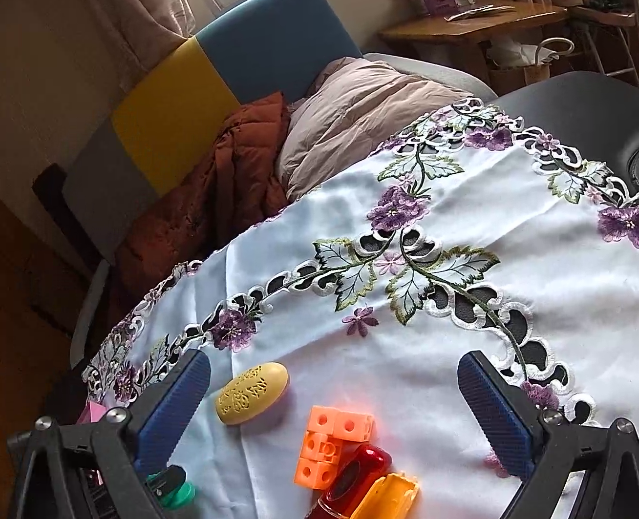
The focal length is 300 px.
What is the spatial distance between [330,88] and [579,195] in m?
0.519

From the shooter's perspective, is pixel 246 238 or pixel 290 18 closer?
pixel 246 238

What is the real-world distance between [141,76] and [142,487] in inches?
45.75

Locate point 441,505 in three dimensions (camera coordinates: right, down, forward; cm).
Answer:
(7.1, 14.8, 12.3)

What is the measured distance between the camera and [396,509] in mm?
128

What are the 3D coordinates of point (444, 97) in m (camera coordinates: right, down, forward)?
(0.200, -0.264, 0.405)

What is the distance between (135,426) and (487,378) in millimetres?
110

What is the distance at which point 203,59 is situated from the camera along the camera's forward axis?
67.6 cm

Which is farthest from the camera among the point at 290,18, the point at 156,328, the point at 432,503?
the point at 290,18

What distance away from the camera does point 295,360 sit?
0.247 metres

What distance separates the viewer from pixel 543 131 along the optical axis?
0.255 metres

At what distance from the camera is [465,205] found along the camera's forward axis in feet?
0.832

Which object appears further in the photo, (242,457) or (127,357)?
(127,357)

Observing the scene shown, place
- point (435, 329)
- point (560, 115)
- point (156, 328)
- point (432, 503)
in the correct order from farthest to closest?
point (156, 328)
point (560, 115)
point (435, 329)
point (432, 503)

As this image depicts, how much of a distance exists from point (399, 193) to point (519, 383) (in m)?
0.223

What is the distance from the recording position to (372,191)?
1.087ft

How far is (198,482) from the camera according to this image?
0.667 ft

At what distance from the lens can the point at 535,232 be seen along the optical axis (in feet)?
0.657

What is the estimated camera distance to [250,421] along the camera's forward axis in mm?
226

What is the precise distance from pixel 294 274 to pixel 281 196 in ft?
0.967

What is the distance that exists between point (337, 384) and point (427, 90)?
0.464 m

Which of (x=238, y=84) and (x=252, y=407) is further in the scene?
(x=238, y=84)

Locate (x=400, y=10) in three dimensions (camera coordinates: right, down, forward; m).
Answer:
(0.309, -0.994, 0.857)
